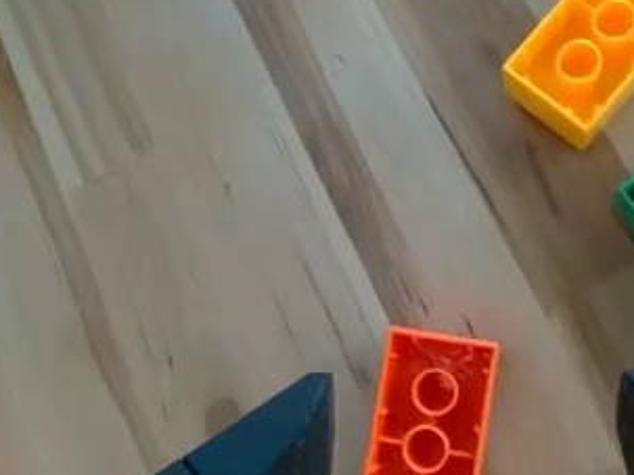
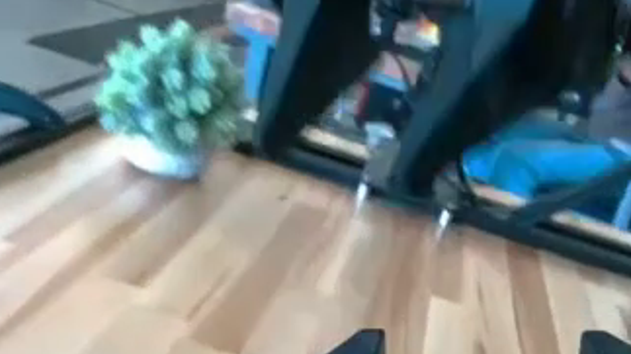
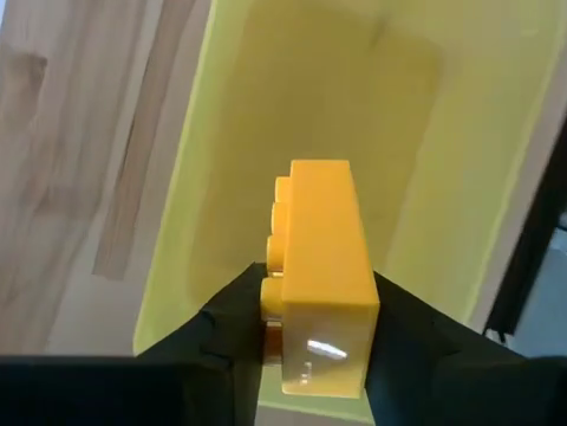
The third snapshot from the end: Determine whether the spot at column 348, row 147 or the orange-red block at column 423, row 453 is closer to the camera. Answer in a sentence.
Between the spot at column 348, row 147 and the orange-red block at column 423, row 453, the one more in the foreground is the orange-red block at column 423, row 453.
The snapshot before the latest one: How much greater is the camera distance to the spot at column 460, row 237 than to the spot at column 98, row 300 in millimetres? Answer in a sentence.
From the camera, the spot at column 460, row 237 is more distant than the spot at column 98, row 300 by 267 millimeters.
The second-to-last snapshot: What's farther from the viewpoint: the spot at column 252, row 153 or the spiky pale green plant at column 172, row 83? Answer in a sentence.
Seen from the camera, of the spot at column 252, row 153 and the spiky pale green plant at column 172, row 83 the further one is the spot at column 252, row 153.
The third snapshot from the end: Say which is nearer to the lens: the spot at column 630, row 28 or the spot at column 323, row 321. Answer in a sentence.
Measured from the camera, the closer of the spot at column 630, row 28 and the spot at column 323, row 321 is the spot at column 630, row 28.
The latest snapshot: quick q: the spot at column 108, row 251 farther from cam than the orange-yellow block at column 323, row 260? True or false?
True
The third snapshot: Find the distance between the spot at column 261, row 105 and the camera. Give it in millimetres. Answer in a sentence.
The distance from the camera to the spot at column 261, row 105 is 201 millimeters.
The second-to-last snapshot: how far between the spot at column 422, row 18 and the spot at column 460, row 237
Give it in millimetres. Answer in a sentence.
Going straight from the spot at column 422, row 18 to the spot at column 460, row 237 covers 560 millimeters.
